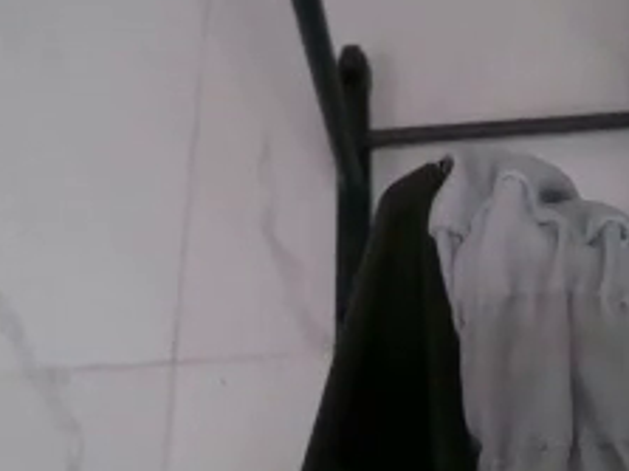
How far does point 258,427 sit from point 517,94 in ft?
1.574

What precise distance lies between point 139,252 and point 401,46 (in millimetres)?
398

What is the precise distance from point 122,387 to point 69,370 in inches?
2.43

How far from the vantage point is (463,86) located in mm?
1066

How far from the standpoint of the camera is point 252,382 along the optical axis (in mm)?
916

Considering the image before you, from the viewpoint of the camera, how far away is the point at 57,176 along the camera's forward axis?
108.0 centimetres

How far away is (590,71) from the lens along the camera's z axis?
1050 millimetres

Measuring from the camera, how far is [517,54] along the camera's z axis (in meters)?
1.079

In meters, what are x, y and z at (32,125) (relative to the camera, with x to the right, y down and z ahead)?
(-0.335, -0.132, 1.122)

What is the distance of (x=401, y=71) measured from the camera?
109.1 centimetres

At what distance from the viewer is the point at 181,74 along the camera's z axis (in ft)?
3.713

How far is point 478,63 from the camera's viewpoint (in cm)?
108.0

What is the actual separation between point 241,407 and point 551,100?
490 mm

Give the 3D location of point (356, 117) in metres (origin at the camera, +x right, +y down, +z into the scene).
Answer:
(0.049, -0.132, 1.027)

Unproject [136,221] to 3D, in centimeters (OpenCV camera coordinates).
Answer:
(-19.4, -1.5, 103.2)

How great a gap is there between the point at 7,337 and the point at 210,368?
0.223m

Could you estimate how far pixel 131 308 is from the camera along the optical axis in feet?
3.202

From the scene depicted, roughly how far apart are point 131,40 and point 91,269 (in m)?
0.325
